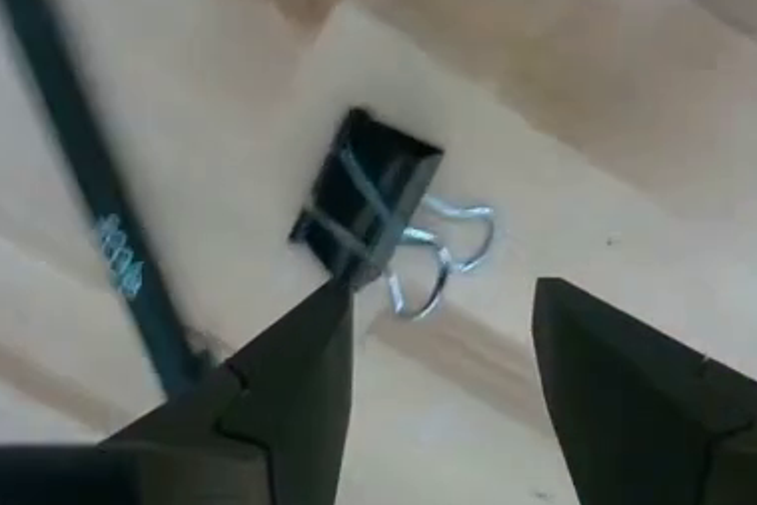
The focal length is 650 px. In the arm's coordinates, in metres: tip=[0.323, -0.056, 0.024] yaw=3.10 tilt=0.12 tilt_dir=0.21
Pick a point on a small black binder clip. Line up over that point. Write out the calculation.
Small black binder clip: at (366, 204)
Spot straight below the gripper: (462, 234)
Gap right in the image ≈ -0.018 m
Gap up in the image ≈ 0.010 m
Image right, in the arm's axes = (cos(yaw), sin(yaw)) = (cos(3.10), sin(3.10)) = (-0.999, 0.042)
Image up, in the arm's axes = (-sin(yaw), cos(yaw)) = (-0.042, -0.999)
Move = gap right * image right + gap up * image up = -0.018 * (-0.999, 0.042) + 0.010 * (-0.042, -0.999) = (0.018, -0.011) m
Target = tip + move = (0.323, -0.056) + (0.018, -0.011) = (0.341, -0.067) m
Distance to move = sqrt(0.018^2 + (-0.011)^2) = 0.021 m
Lined up to begin with (within 0.02 m)? 0.021 >= 0.02, so no
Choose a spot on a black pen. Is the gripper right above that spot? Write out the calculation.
Black pen: at (94, 174)
Spot straight below the gripper: (462, 234)
Gap right in the image ≈ -0.077 m
Gap up in the image ≈ 0.013 m
Image right, in the arm's axes = (cos(yaw), sin(yaw)) = (cos(3.10), sin(3.10)) = (-0.999, 0.042)
Image up, in the arm's axes = (-sin(yaw), cos(yaw)) = (-0.042, -0.999)
Move = gap right * image right + gap up * image up = -0.077 * (-0.999, 0.042) + 0.013 * (-0.042, -0.999) = (0.076, -0.016) m
Target = tip + move = (0.323, -0.056) + (0.076, -0.016) = (0.399, -0.072) m
Distance to move = sqrt(0.076^2 + (-0.016)^2) = 0.078 m
Lined up (within 0.02 m)? 0.078 >= 0.02, so no
